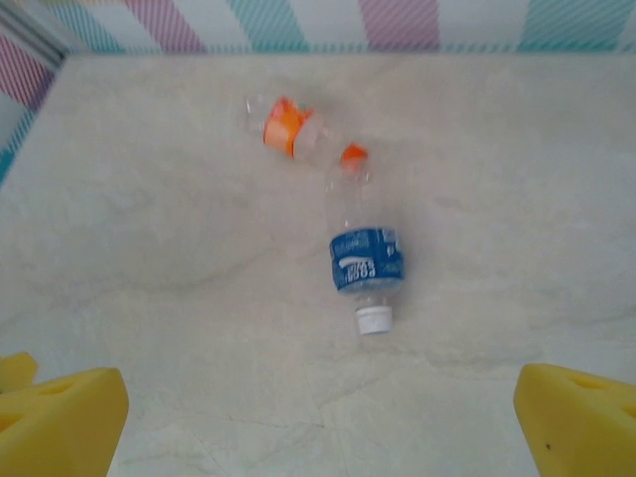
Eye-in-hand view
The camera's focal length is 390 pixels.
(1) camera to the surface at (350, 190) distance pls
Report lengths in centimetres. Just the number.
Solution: 42.9
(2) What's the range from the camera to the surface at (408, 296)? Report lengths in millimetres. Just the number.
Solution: 373
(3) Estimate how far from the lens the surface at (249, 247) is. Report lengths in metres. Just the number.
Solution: 0.447
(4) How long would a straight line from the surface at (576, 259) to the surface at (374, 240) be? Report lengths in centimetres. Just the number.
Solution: 17.8
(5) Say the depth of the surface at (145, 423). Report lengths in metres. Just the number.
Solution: 0.419
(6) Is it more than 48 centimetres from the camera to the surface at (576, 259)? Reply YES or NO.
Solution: NO
